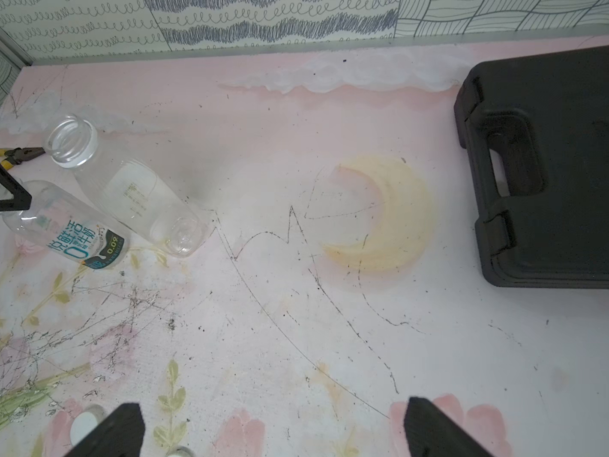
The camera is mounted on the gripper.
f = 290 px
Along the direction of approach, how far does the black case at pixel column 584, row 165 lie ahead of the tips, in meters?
Close to 0.210 m.
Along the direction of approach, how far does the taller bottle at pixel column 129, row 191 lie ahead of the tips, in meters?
Close to 0.204 m.
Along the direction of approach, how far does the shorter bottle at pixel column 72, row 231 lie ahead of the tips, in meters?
Close to 0.244 m.
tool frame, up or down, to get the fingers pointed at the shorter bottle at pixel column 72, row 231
It's down.
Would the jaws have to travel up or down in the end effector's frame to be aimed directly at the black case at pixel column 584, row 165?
Shift up.
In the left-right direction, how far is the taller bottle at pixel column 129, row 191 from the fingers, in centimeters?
Estimate: 13.5 cm to the left.
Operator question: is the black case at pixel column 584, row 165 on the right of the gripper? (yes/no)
Yes
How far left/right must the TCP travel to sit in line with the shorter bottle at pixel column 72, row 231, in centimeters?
Something like 23.2 cm to the left.
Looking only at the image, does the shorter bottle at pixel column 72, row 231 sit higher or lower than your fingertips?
In the image, the shorter bottle at pixel column 72, row 231 appears higher than the fingertips.
